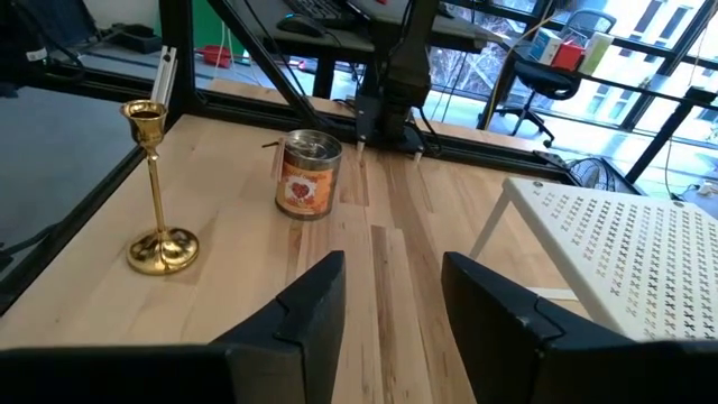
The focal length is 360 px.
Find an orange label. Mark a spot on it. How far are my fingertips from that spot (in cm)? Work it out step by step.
Where the fingertips would meet: at (401, 263), depth: about 10.9 cm
Orange label: at (305, 185), depth: about 43.6 cm
Ahead = object depth - fingertip depth = 43.6 - 10.9 = 32.7 cm
Right of the fingertips: about -8.3 cm
Down from the fingertips: about -3.8 cm
Distance = sqrt(ahead^2 + right^2 + down^2) = sqrt(32.7^2 + (-8.3)^2 + (-3.8)^2) = 34.0 cm
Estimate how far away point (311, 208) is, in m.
0.457
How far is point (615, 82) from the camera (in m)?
2.256
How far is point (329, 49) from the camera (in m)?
0.983
